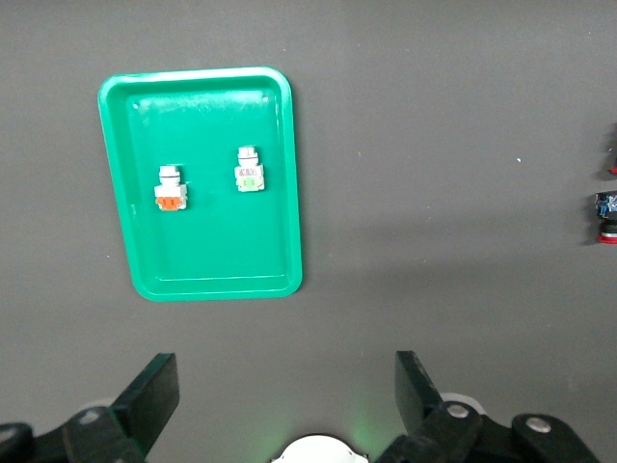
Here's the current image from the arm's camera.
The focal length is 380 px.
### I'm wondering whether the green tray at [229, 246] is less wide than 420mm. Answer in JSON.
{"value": true}

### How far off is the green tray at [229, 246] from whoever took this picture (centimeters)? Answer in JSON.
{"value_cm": 58.6}

